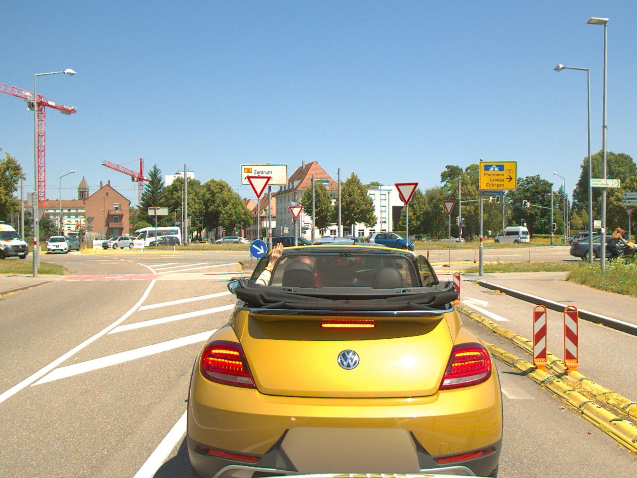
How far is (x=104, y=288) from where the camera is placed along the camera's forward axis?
2110 centimetres

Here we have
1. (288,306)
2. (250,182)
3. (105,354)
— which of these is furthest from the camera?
(250,182)

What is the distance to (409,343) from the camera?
11.0 feet

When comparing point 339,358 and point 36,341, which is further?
point 36,341

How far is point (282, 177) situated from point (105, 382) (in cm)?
1910

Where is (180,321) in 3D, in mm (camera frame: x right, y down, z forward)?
(-2533, 1440, 11985)

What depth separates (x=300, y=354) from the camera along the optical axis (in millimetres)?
3337

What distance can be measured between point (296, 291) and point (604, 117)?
1903cm

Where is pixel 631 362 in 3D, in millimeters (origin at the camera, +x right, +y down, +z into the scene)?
(3991, 1500, 8028)

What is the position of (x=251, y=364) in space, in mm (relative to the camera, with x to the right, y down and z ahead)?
(-343, 616, 3341)

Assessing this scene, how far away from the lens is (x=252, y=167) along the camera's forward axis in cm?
2547

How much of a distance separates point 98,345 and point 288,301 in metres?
6.64

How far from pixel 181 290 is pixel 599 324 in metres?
11.7

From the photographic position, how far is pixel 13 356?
8.82 metres

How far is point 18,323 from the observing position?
41.6ft

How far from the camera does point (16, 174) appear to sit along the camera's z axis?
37780 mm

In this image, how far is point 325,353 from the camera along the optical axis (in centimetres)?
332

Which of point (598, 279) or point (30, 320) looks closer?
point (30, 320)

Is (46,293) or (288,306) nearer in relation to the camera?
(288,306)

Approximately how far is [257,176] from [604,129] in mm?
12766

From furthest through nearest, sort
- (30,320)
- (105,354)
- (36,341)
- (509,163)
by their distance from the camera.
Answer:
1. (509,163)
2. (30,320)
3. (36,341)
4. (105,354)

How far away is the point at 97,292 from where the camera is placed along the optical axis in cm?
1928

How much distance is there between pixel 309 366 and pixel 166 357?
5.45 m
